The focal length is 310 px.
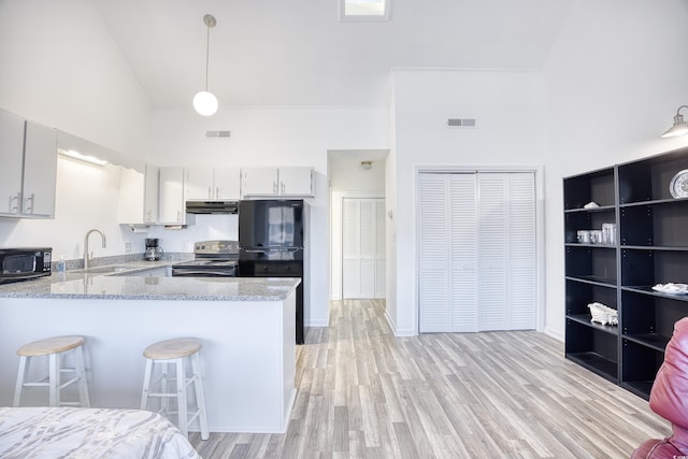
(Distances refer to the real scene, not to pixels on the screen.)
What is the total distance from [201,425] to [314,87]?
3.95 metres

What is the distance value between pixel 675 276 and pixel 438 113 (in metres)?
2.83

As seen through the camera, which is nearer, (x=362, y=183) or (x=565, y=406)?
(x=565, y=406)

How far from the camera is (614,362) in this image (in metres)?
2.99

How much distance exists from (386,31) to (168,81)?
296 centimetres

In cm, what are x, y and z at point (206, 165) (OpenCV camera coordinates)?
(-200, -94, 453)

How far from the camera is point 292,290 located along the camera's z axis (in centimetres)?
223

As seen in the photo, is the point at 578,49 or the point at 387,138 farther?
the point at 387,138

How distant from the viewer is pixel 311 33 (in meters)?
3.62

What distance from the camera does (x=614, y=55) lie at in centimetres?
304

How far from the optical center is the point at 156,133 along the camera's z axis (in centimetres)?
458

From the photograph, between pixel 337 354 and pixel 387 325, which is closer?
pixel 337 354

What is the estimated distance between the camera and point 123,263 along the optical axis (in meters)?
3.91

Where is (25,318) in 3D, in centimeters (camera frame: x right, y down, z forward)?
(-214, 60, 208)

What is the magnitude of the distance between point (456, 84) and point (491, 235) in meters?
2.03

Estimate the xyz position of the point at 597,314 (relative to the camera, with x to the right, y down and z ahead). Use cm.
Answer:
(243, 82, 297)

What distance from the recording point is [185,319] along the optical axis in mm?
2047

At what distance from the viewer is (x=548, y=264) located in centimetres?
395

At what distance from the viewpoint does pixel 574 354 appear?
127 inches

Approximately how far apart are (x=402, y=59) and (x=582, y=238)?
2.88m

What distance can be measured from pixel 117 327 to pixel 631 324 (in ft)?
13.1

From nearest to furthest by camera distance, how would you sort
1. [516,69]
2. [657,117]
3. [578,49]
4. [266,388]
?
[266,388]
[657,117]
[578,49]
[516,69]

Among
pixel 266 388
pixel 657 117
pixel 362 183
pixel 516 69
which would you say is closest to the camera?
pixel 266 388
